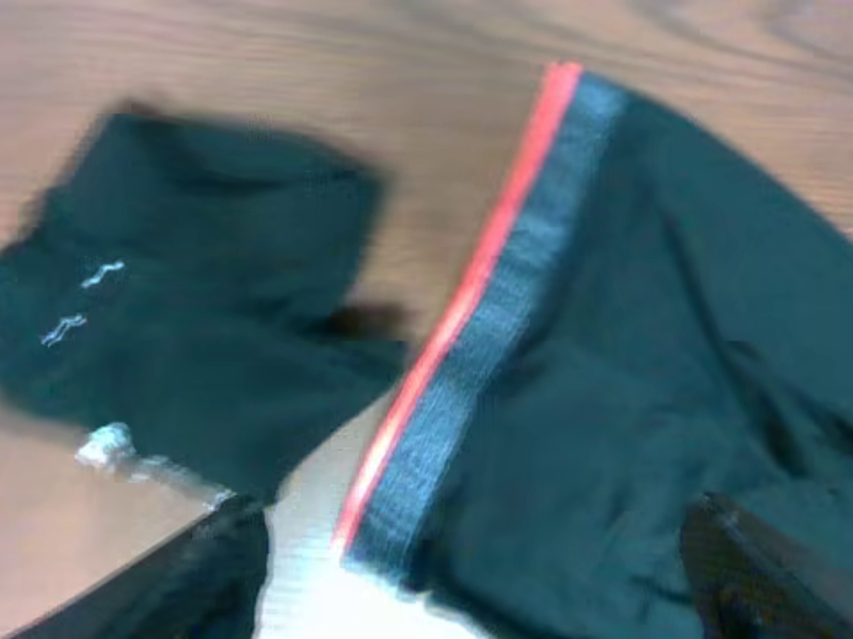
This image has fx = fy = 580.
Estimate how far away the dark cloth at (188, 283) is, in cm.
32.2
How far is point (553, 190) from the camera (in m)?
0.39
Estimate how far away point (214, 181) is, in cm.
34.6
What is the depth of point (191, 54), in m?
0.39
